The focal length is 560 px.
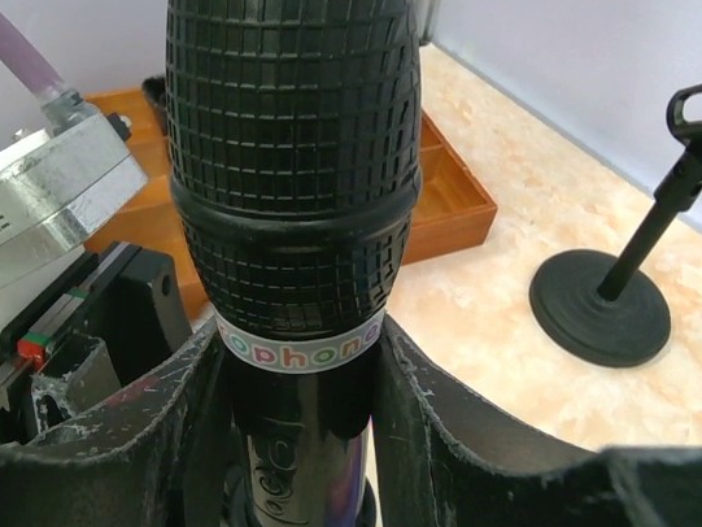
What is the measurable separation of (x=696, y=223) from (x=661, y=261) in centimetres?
8.7

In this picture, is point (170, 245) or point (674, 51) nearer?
point (170, 245)

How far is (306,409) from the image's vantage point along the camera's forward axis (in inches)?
4.35

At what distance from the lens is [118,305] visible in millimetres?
184

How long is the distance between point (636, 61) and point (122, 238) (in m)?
0.525

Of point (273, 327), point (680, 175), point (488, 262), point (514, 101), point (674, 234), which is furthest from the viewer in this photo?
point (514, 101)

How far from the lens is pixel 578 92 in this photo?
64.3 centimetres

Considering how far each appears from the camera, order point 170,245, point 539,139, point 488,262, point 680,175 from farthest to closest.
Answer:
point 539,139
point 488,262
point 170,245
point 680,175

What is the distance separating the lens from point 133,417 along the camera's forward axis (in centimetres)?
8.1

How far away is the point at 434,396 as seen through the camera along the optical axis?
9.4 cm

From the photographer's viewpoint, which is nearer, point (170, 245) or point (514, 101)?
point (170, 245)

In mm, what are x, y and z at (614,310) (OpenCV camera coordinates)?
(205, 37, 449)

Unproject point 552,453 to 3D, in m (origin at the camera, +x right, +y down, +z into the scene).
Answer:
(0.024, 0.022, 0.068)

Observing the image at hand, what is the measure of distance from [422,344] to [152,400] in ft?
1.177

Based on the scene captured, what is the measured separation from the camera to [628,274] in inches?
17.28

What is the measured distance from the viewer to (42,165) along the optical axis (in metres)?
0.121

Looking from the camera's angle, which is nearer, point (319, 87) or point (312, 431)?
point (319, 87)

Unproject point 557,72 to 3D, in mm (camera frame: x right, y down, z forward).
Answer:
(236, -221, 652)

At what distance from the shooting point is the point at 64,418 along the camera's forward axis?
146 mm

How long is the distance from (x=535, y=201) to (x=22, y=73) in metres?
0.479

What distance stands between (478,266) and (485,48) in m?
0.369

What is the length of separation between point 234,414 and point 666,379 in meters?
0.416

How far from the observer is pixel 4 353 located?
0.149 meters
